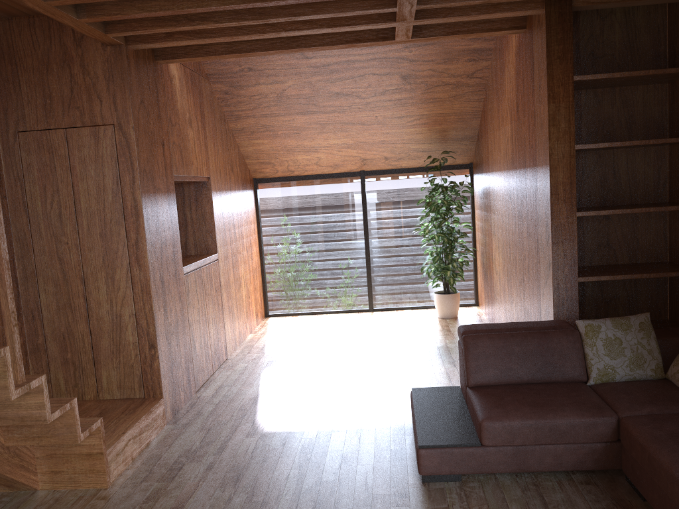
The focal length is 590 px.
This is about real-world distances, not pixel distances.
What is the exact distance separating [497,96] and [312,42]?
1708 millimetres

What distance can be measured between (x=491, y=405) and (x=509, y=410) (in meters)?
0.10

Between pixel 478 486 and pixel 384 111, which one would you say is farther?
pixel 384 111

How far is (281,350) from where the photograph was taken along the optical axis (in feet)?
17.0

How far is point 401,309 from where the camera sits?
6531 millimetres

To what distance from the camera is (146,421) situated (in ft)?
11.1

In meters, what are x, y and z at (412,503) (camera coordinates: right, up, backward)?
(0.28, -1.07, -2.57)

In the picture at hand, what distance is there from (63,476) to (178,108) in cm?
252

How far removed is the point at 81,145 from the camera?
3.48m

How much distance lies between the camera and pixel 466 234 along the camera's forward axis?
19.2ft

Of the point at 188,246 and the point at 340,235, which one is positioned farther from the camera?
the point at 340,235

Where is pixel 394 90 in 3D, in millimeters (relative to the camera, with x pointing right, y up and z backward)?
(403, 1478, -5188)

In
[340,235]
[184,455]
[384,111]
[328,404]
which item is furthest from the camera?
[340,235]

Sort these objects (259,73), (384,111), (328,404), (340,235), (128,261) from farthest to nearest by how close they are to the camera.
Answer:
1. (340,235)
2. (384,111)
3. (259,73)
4. (328,404)
5. (128,261)

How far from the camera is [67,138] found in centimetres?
348

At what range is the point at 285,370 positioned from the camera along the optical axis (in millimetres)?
4604

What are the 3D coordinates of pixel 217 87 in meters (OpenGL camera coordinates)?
(-1.14, 1.48, -5.09)

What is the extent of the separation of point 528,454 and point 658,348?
0.96 metres

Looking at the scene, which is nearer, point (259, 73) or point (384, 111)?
point (259, 73)

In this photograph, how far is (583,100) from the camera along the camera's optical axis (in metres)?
3.68

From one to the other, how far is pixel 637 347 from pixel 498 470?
100 centimetres

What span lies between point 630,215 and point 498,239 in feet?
4.51

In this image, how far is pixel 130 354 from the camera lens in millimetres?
3619
